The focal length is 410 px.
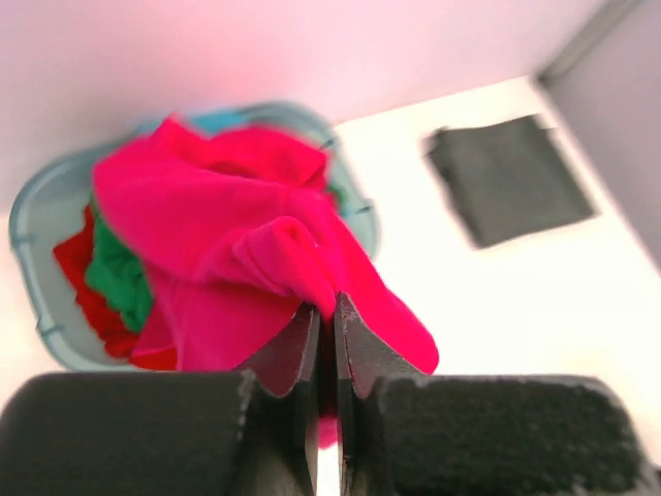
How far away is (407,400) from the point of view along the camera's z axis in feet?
0.11

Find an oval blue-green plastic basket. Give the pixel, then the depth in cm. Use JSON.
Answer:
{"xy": [29, 222], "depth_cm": 40.6}

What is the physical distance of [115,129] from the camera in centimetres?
43.0

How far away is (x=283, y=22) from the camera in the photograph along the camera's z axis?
0.40m

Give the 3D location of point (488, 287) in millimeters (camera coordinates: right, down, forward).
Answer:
(221, 47, 578)

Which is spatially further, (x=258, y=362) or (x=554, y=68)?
(x=554, y=68)

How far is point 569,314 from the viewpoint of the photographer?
591mm

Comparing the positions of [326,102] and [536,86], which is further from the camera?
[536,86]

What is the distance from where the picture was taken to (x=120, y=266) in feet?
1.32

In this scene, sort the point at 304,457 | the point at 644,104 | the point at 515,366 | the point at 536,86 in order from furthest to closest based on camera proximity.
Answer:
the point at 536,86 > the point at 644,104 > the point at 515,366 > the point at 304,457

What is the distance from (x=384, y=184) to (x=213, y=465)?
58.7cm

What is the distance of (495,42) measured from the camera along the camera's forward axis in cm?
59.6

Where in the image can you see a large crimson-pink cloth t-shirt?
[239, 239]

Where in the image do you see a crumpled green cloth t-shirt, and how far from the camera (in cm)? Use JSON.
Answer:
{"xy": [119, 275], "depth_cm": 40.1}

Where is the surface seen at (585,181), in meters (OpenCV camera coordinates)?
(0.434, -0.126, 0.693)

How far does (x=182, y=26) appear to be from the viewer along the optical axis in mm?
354

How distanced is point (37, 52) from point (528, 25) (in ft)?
2.01

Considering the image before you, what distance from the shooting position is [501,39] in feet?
1.95

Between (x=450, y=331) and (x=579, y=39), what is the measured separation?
0.55 meters

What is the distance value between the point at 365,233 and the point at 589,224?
1.361 ft

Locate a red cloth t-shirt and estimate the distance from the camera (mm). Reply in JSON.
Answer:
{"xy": [70, 258], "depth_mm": 428}
